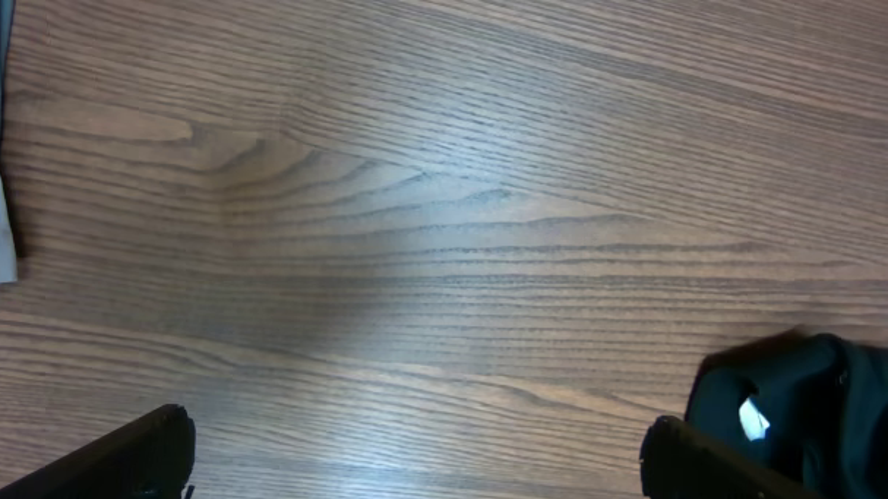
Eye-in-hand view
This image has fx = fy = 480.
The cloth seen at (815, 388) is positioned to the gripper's right.
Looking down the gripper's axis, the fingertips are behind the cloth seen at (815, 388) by 18 cm.
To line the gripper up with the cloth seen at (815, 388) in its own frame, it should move 27 cm to the right and 14 cm down.
